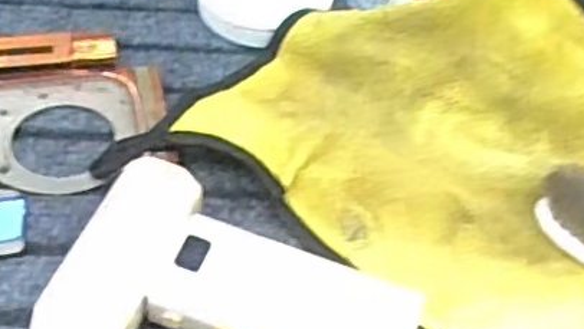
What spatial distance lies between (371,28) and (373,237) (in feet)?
0.425

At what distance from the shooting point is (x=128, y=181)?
34.1 cm

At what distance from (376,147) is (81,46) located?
0.557 ft

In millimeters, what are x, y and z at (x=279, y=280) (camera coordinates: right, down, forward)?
(-5, 47, 324)

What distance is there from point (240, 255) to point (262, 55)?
6.26 inches

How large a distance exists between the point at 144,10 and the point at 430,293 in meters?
0.245

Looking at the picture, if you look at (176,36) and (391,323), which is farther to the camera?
(176,36)

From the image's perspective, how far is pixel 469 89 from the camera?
42.7 cm

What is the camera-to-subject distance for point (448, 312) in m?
0.347

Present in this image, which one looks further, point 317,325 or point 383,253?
point 383,253

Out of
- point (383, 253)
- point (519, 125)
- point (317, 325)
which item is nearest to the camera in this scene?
point (317, 325)

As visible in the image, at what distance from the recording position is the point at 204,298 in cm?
31.4

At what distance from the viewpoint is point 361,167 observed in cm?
38.0

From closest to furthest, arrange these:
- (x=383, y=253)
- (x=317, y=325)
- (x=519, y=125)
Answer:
(x=317, y=325)
(x=383, y=253)
(x=519, y=125)

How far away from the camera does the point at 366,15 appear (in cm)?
43.5

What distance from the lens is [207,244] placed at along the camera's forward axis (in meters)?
0.326

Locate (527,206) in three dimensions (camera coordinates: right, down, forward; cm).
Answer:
(11.3, 2.0, 39.0)

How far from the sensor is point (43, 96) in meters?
0.418

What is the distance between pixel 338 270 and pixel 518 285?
8.9 cm

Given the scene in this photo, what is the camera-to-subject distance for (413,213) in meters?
0.375

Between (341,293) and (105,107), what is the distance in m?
0.170

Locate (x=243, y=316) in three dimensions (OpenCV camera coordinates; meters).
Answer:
(-0.019, 0.060, 0.313)

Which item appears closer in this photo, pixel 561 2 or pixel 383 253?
pixel 383 253
